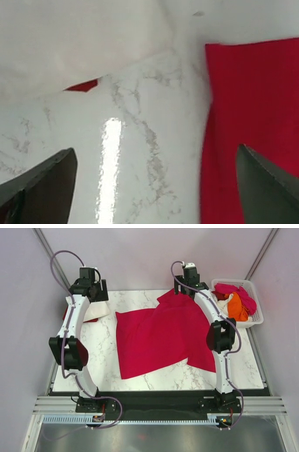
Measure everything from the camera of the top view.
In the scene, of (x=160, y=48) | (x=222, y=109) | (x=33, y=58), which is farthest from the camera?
(x=222, y=109)

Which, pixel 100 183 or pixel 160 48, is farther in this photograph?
pixel 100 183

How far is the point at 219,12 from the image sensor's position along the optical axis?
36.5 cm

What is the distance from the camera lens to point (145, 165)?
0.380 m

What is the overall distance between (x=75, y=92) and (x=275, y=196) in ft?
1.005

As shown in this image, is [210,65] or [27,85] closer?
[27,85]

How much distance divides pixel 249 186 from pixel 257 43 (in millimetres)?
271

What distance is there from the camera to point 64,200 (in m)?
0.129

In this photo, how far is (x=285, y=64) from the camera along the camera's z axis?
0.363 metres

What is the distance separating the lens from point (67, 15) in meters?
0.304

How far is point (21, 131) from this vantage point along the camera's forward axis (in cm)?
38.2

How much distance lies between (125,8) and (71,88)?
0.107 metres

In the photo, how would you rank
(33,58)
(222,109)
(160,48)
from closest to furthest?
(33,58)
(160,48)
(222,109)

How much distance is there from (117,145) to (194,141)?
0.086 meters

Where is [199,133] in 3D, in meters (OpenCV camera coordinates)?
(0.055, 0.024, 0.375)

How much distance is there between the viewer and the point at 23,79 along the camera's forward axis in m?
0.314

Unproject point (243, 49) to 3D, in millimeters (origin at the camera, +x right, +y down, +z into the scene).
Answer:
(101, -68, 365)

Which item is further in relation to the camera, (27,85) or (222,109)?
(222,109)

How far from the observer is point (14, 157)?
384 mm

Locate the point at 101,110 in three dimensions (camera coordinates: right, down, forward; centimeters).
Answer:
(-5.2, -0.2, 37.7)

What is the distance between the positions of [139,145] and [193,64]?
0.348 ft

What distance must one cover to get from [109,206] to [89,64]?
16.2 cm

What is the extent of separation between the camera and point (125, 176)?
1.251 ft
